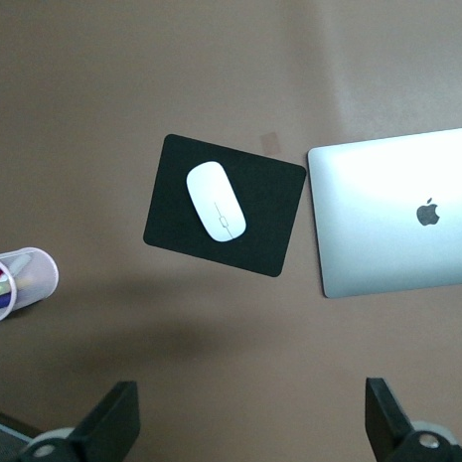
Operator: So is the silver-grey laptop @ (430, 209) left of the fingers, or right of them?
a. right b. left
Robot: a
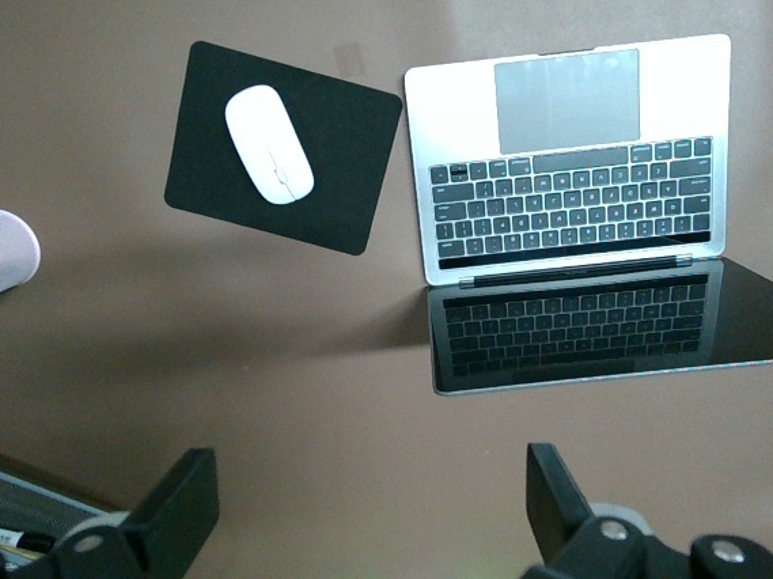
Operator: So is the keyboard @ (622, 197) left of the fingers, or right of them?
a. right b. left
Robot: a
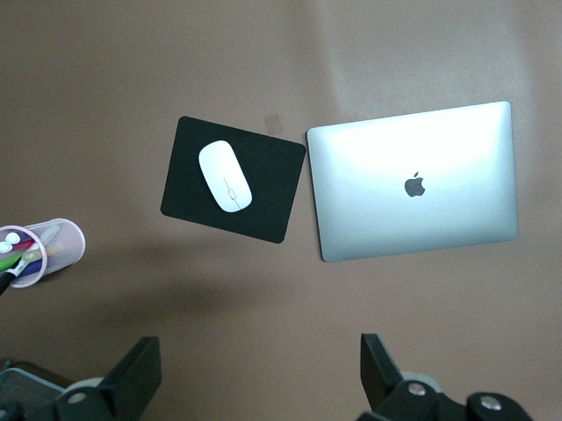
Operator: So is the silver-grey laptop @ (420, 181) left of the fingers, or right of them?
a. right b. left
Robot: a
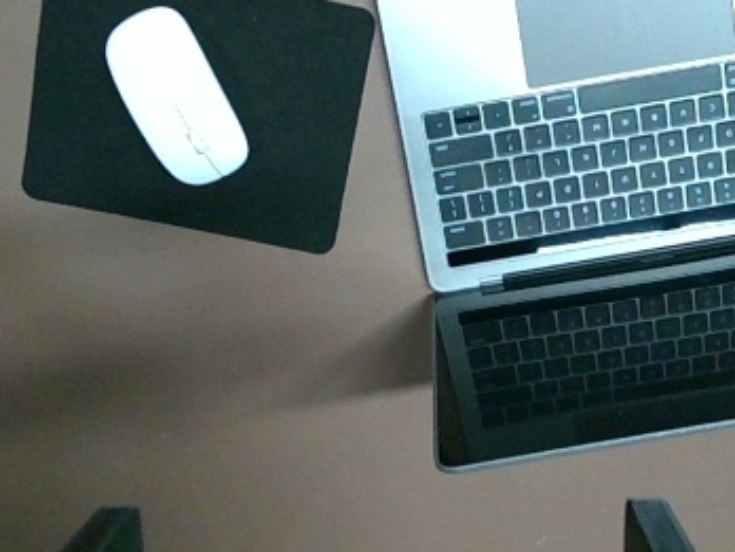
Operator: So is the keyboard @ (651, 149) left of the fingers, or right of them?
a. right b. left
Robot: a
